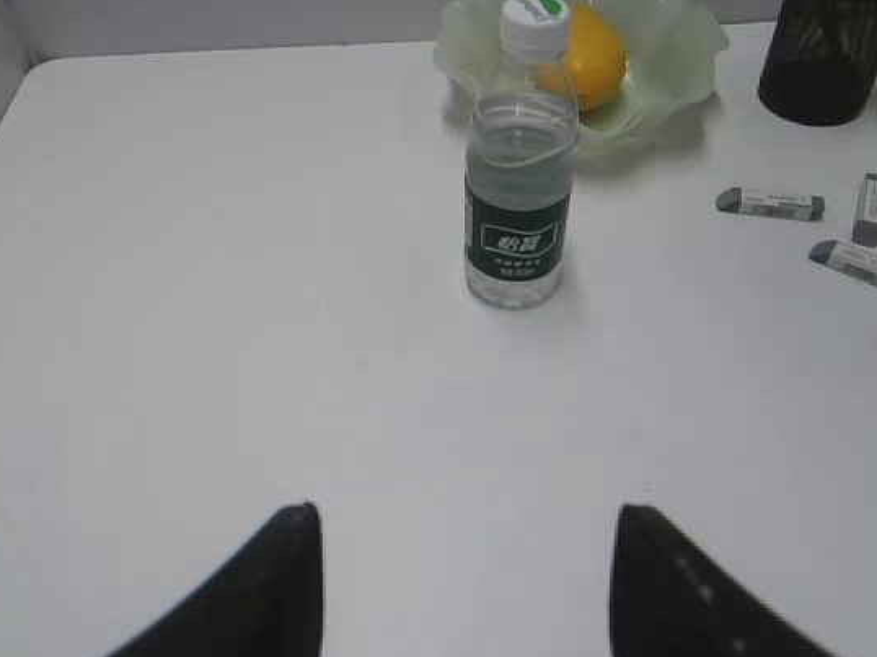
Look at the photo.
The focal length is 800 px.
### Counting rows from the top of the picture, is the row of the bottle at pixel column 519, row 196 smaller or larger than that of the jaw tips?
Smaller

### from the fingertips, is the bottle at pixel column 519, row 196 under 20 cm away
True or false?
False

